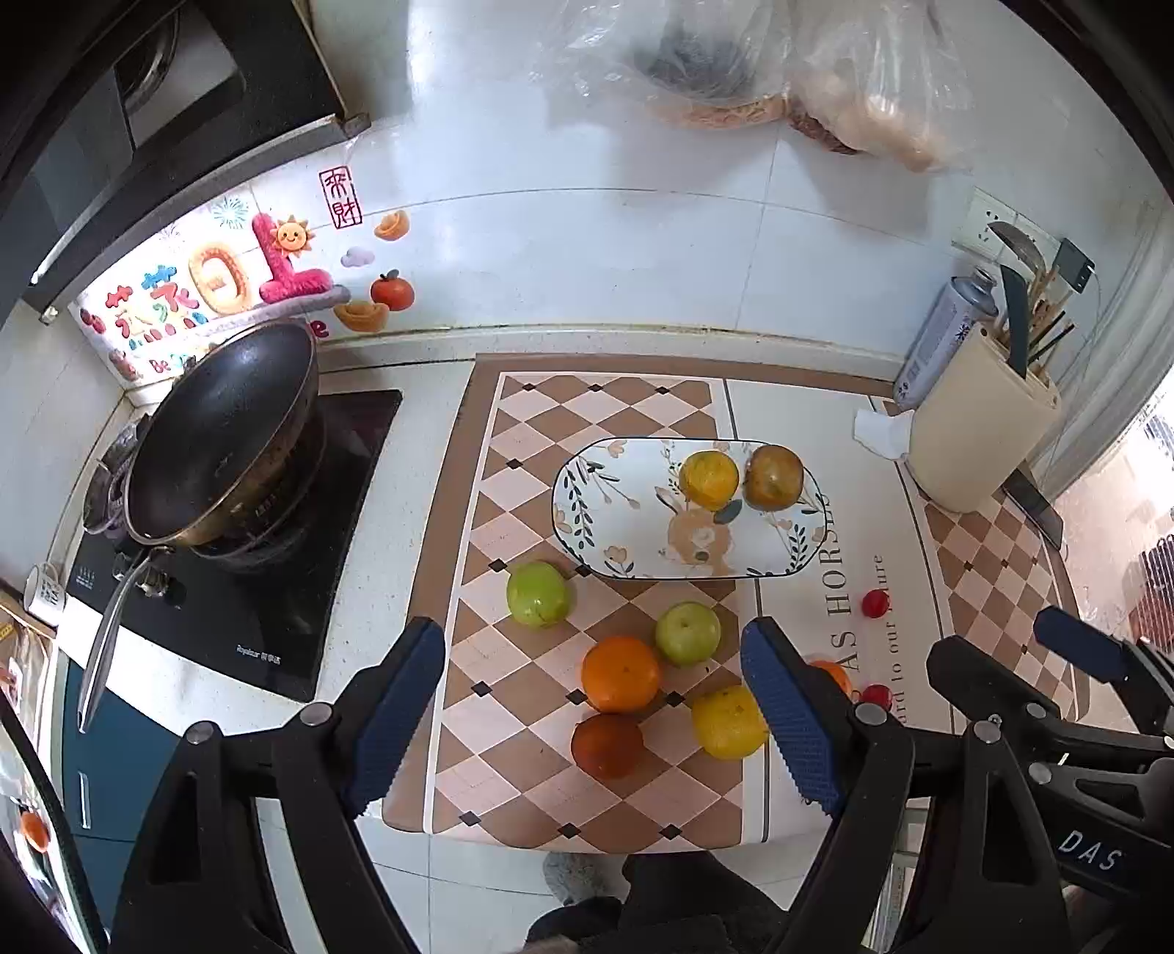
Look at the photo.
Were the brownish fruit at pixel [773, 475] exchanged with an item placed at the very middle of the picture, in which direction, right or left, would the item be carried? Right.
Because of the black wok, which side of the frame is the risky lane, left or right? Left.
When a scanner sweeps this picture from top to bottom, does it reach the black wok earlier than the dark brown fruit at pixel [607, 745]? Yes.
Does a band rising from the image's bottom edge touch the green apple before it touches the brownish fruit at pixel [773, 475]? Yes.
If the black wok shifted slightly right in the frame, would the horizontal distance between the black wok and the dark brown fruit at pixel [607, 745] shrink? Yes.
